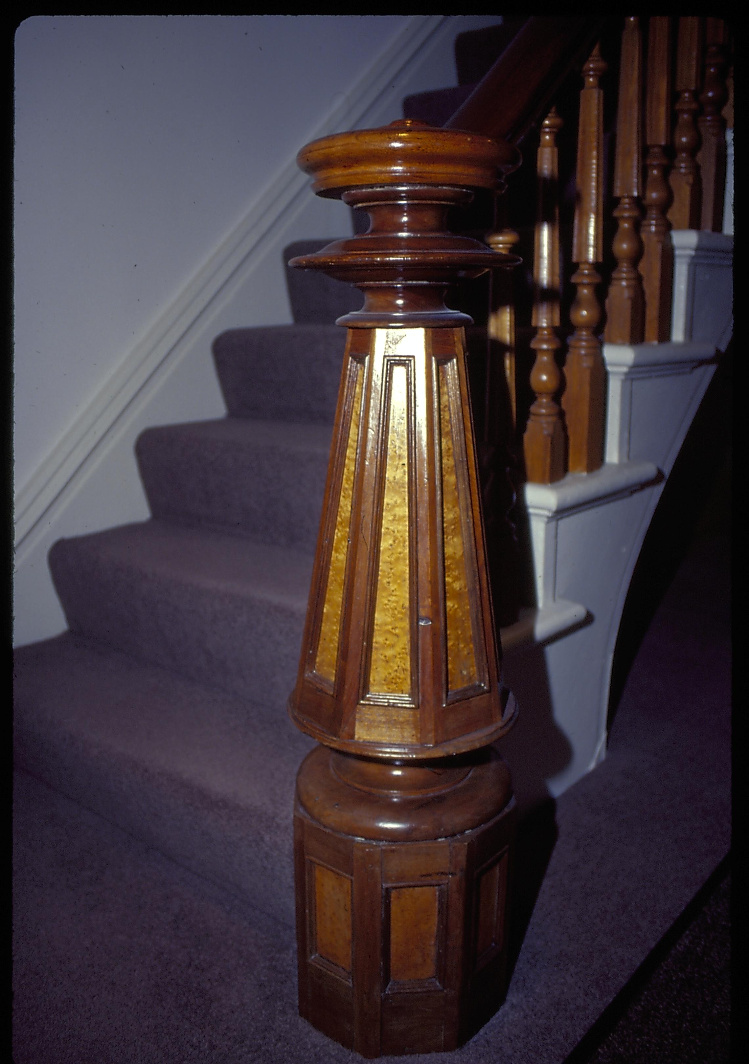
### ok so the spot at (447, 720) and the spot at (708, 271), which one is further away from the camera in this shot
the spot at (708, 271)

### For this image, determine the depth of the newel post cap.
1.37m

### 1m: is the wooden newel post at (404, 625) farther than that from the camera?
yes

